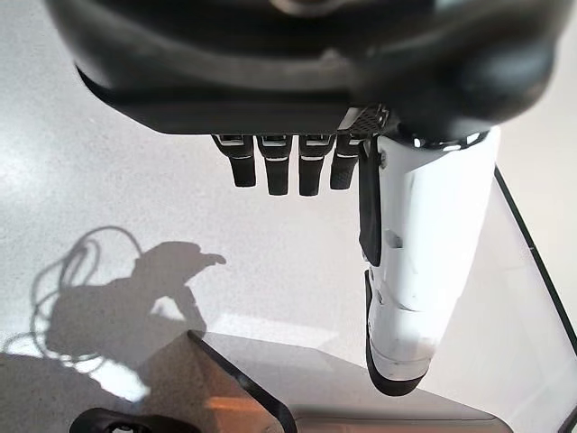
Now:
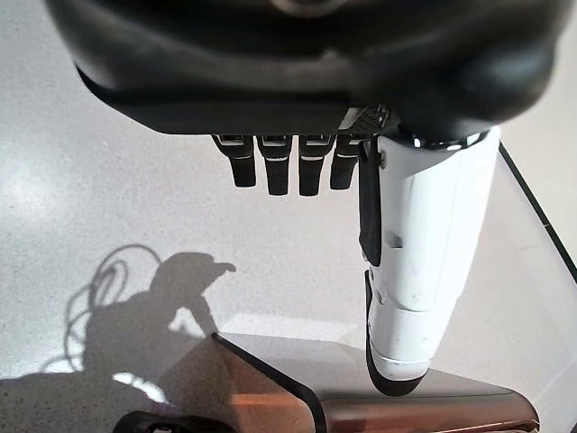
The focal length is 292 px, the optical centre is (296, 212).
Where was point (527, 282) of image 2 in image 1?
[509, 303]
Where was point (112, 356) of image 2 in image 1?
[77, 347]
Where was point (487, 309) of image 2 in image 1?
[468, 327]
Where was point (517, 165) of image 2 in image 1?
[509, 186]
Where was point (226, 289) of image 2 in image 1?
[207, 285]
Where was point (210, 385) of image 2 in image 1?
[180, 386]
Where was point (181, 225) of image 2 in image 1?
[166, 215]
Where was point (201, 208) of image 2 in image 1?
[188, 199]
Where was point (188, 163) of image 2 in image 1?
[180, 151]
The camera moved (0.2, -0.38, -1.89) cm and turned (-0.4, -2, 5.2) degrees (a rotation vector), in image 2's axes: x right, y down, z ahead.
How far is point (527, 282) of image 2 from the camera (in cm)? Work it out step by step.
Match in image 1: (509, 303)
Lens distortion: small
Without the rotation = (509, 303) rotated by (0.4, 2, -5.2) degrees = (532, 283)
Shift in x = 532 − 527 = 5 px, too small to triangulate
Estimated depth ≈ 105.5 cm
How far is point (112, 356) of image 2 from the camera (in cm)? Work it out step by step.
Match in image 1: (77, 347)
Lens distortion: small
Without the rotation = (77, 347) rotated by (0.4, 2, -5.2) degrees = (106, 360)
Shift in x = 106 − 112 = -6 px, too small to triangulate
Estimated depth ≈ 43.1 cm
